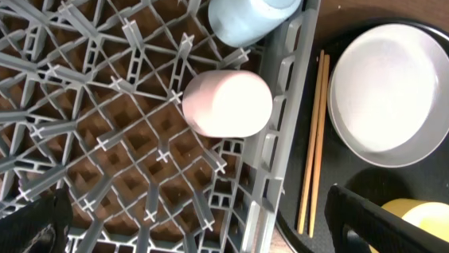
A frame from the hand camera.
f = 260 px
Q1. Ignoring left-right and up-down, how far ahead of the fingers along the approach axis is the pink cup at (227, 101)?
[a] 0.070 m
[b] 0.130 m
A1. b

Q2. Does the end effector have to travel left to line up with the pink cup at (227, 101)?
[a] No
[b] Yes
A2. a

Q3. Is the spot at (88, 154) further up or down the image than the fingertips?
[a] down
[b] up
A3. b

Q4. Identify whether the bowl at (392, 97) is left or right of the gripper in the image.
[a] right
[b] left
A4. a

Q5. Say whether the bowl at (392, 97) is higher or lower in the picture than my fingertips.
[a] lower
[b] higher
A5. b

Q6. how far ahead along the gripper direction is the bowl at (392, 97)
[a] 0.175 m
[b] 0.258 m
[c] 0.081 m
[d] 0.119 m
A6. b

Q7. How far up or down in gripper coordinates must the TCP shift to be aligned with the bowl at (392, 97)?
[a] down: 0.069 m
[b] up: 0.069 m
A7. a

